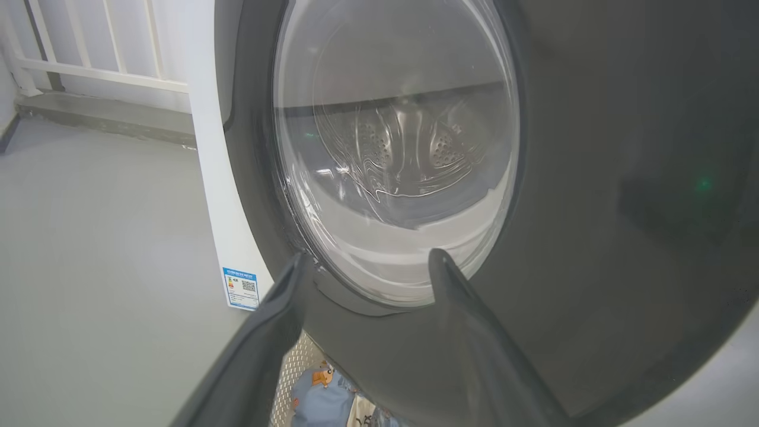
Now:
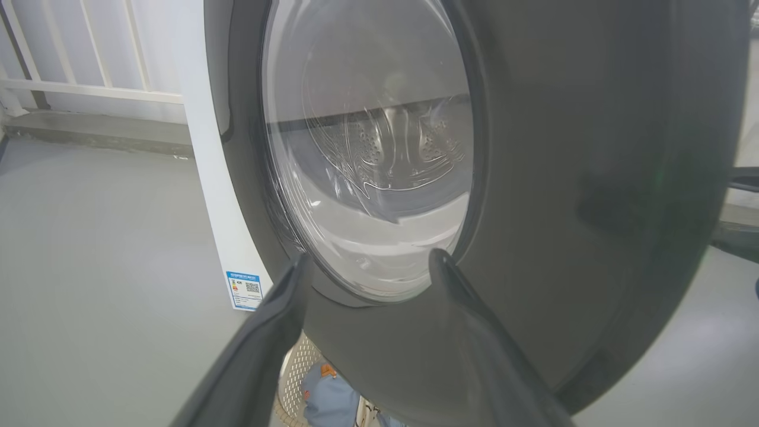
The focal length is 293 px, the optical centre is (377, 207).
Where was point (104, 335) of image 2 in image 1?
[95, 323]
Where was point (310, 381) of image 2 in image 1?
[300, 388]
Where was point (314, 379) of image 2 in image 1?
[305, 387]
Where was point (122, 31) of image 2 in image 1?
[139, 18]
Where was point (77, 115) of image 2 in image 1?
[91, 99]
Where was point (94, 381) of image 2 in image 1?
[82, 370]
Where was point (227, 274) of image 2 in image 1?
[224, 270]
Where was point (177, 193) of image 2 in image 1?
[182, 183]
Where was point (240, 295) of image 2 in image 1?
[236, 292]
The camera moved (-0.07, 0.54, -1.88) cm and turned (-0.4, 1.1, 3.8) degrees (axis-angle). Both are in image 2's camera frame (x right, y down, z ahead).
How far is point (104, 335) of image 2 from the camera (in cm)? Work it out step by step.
Same point in image 1: (95, 323)
Lens distortion: too large to triangulate
Depth by eye ≈ 55.7 cm
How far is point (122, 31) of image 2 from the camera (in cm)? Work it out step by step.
Same point in image 1: (139, 18)
Lens distortion: too large to triangulate
Depth by eye ≈ 106.9 cm
